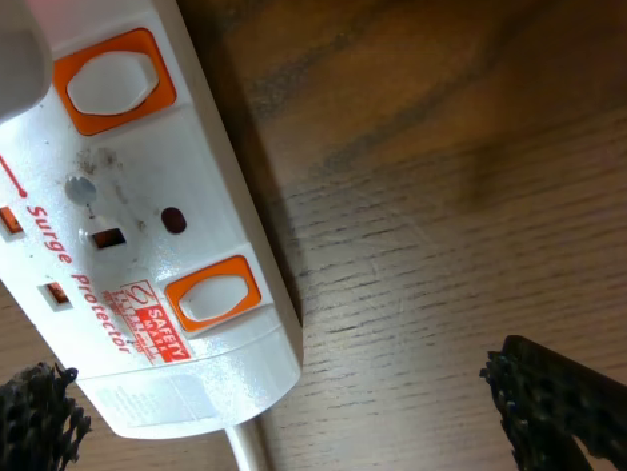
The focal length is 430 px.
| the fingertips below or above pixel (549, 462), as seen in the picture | above |
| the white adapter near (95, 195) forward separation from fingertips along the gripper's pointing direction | 1.8 centimetres |
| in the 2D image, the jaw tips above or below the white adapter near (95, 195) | below |
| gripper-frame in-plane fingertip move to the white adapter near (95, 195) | left: 3.7 centimetres, then up: 3.8 centimetres |
